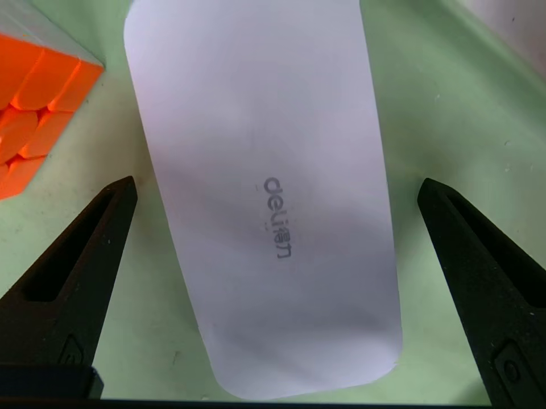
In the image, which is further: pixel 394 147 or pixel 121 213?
pixel 394 147

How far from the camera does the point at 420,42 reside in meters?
0.120

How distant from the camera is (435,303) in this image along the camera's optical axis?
0.141 metres

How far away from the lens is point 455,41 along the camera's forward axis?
0.388 feet

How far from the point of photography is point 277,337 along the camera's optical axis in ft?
0.352

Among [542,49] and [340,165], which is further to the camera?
[542,49]

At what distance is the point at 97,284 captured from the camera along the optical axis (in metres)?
0.085

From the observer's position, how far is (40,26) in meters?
0.094

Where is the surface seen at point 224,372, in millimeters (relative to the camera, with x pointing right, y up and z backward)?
(-15, -53, -114)

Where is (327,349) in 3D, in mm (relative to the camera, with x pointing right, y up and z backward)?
(16, -43, -110)

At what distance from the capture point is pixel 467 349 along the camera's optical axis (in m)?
0.146

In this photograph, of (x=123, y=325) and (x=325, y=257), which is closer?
(x=325, y=257)

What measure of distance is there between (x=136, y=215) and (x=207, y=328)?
4.9 cm

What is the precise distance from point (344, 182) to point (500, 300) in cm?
4.2

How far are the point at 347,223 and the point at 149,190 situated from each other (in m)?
0.069

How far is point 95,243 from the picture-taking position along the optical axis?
8.5cm

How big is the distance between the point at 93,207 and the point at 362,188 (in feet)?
0.236
